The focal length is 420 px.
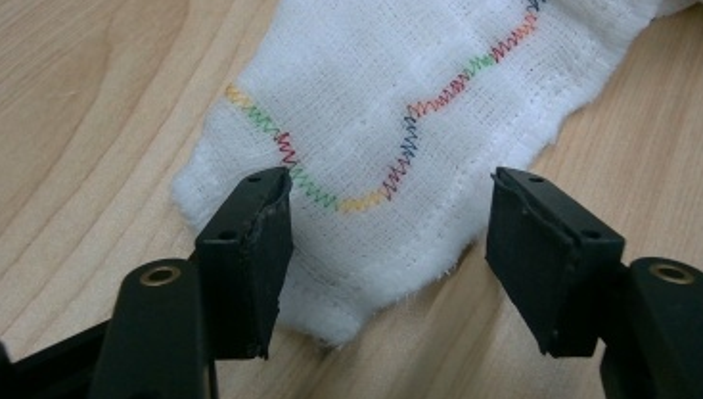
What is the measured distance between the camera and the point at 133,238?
11.1 cm

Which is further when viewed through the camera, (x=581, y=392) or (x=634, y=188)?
(x=634, y=188)

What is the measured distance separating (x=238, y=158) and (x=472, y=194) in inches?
2.25

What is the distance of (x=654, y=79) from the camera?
0.442ft

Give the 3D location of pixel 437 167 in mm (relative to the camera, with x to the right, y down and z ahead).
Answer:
(22, -8, 104)

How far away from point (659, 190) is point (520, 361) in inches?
2.66

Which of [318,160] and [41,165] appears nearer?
[318,160]

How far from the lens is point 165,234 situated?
0.112 m

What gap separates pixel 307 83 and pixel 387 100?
0.021 metres

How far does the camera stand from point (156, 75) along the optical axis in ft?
0.435

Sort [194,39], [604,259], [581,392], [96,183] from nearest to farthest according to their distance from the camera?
[604,259], [581,392], [96,183], [194,39]

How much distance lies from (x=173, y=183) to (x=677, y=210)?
0.142 m

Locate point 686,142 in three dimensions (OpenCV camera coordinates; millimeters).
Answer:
(104, -18, 125)

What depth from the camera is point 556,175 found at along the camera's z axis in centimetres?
12.0

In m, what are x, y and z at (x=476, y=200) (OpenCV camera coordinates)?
(0.031, 0.000, 0.103)

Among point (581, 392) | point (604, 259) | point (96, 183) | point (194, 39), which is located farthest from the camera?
point (194, 39)

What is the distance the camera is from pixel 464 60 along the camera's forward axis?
0.119 meters

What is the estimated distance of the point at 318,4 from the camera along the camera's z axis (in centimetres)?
12.6

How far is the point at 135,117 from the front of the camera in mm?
126

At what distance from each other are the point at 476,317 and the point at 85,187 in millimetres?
111

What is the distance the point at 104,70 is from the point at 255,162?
7.3 cm

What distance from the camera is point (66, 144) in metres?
0.123

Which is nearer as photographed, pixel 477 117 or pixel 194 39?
pixel 477 117
